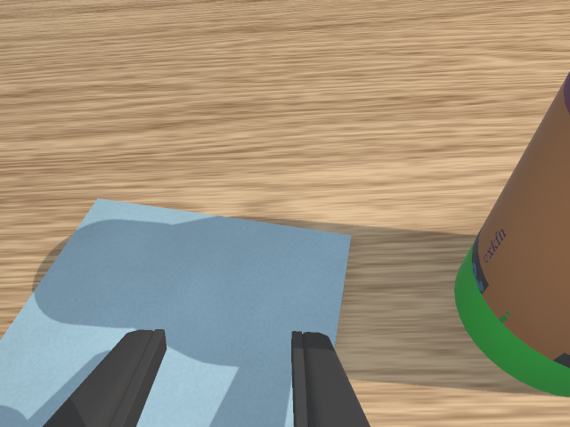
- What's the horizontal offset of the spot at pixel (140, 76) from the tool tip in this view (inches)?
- Left 2.1 inches.
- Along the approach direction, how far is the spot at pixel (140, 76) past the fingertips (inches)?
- 4.8 inches.
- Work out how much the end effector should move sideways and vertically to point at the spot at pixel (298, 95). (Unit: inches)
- Right 0.7 inches, up 1.7 inches.
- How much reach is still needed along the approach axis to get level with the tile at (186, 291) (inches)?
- 0.9 inches.
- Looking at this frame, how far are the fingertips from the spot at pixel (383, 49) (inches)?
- 6.0 inches.
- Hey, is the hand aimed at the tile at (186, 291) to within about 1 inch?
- Yes.
